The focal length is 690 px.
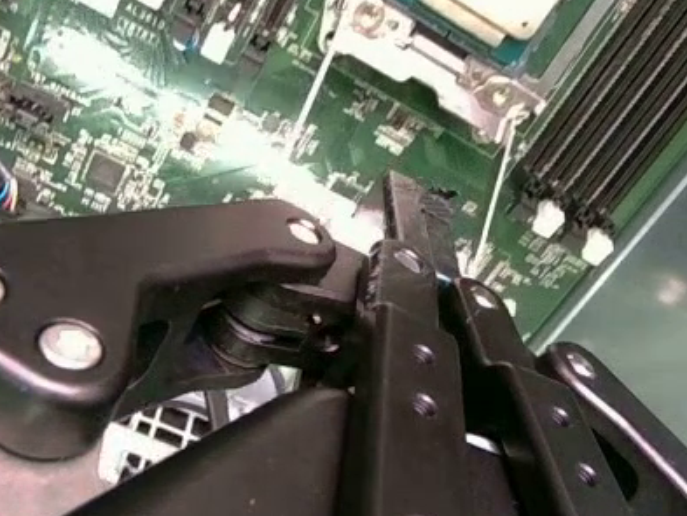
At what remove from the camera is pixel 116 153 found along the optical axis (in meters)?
0.224

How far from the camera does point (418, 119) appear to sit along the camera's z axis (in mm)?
221

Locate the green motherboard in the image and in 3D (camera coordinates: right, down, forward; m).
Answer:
(60, 69), at (-0.086, -0.058, 0.211)

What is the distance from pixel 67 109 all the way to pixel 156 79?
0.100 feet

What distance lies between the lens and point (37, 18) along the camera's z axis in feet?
0.670

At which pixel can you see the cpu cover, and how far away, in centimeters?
(446, 53), 20.5 centimeters

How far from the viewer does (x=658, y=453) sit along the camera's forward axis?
105 millimetres

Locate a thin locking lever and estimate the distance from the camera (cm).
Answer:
(499, 186), 23.1 cm

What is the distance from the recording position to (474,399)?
0.358 ft

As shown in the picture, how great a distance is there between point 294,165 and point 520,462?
0.153m

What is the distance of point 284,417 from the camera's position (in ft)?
0.265

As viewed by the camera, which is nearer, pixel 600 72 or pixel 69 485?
pixel 69 485

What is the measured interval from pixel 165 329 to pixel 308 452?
3.1 centimetres

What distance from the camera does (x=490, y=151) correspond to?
0.741ft

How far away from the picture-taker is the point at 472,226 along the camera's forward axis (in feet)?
0.783

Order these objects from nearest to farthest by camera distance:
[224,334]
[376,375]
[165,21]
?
[376,375]
[224,334]
[165,21]

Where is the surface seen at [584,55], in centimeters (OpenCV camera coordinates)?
(7.4, -6.2, 21.1)

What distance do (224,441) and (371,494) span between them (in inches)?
0.68

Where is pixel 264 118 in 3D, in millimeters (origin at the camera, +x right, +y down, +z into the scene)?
(-25, -44, 220)

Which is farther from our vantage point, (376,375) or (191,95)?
(191,95)
